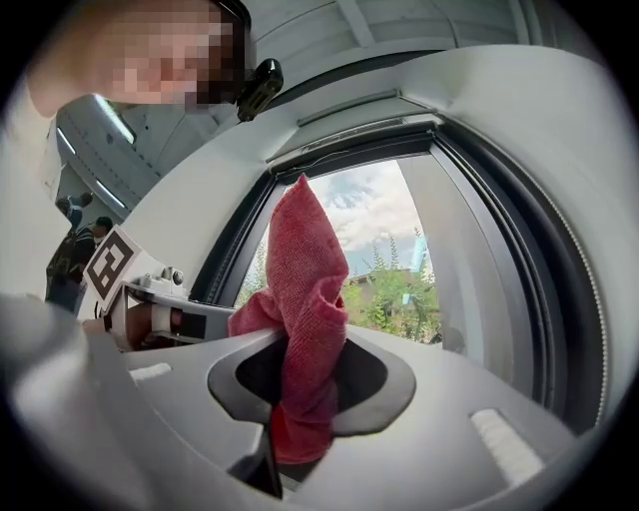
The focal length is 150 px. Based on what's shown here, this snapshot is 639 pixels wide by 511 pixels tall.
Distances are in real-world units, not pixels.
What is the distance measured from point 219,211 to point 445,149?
737mm

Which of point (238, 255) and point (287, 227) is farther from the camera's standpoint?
point (238, 255)

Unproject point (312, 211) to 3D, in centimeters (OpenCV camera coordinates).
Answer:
(-0.5, -2.5, 9.0)

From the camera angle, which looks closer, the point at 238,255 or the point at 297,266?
the point at 297,266

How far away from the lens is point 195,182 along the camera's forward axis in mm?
359

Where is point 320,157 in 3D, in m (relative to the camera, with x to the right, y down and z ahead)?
(0.006, -0.374, 0.536)

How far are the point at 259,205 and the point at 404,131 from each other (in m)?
0.602

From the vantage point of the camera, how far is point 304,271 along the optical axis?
87mm

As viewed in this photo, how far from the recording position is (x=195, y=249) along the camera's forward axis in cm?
36.1

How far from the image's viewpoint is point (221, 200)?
44.4 centimetres

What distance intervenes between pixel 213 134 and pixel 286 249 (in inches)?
77.37

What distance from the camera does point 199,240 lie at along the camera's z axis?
373 mm

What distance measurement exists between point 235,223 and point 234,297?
249mm

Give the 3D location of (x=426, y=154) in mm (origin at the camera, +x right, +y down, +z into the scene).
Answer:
(414, -379, 449)

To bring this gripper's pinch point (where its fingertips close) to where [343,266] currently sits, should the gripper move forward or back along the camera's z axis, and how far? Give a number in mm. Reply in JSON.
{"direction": "back", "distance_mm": 24}

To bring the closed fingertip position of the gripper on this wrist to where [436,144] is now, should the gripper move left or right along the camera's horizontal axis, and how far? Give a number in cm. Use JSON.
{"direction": "right", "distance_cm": 39.2}

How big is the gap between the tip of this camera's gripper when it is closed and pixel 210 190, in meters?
0.523

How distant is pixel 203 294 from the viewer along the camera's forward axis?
1.166 ft

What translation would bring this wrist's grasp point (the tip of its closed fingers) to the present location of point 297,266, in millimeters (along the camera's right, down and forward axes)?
(-6, -44, -18)

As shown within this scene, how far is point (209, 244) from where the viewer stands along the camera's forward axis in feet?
1.318

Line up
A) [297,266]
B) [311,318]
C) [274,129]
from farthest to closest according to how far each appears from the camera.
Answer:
[274,129] > [297,266] > [311,318]

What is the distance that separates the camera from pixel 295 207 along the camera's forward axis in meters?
0.092

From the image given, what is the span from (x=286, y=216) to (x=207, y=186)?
0.491 metres

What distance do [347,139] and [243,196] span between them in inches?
17.74

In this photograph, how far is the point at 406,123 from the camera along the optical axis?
1.304 feet

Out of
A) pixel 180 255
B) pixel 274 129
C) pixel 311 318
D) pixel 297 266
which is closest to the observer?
pixel 311 318
